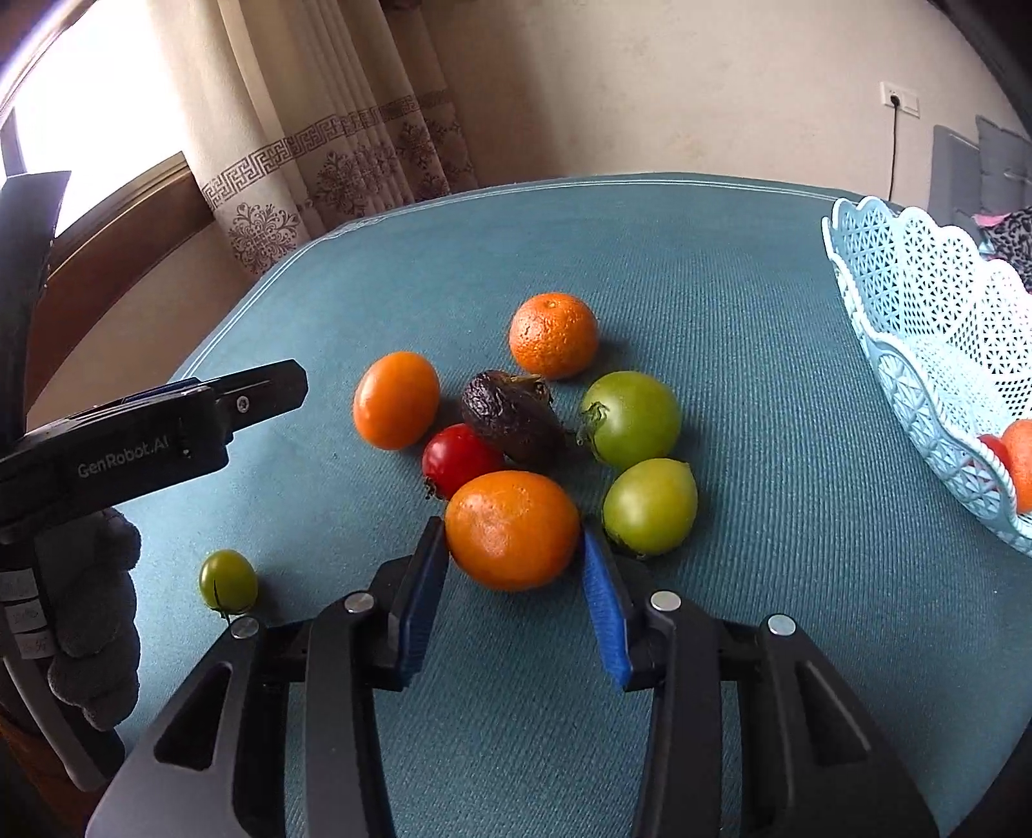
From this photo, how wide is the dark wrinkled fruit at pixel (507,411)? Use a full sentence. The dark wrinkled fruit at pixel (507,411) is approximately 1.5 inches in width.
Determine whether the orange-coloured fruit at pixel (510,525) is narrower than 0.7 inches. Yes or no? No
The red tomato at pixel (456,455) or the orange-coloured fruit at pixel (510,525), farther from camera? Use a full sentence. Between the red tomato at pixel (456,455) and the orange-coloured fruit at pixel (510,525), the object deeper in the scene is the red tomato.
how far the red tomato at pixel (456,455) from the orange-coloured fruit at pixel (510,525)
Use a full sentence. The red tomato at pixel (456,455) and the orange-coloured fruit at pixel (510,525) sit about 1.5 inches from each other.
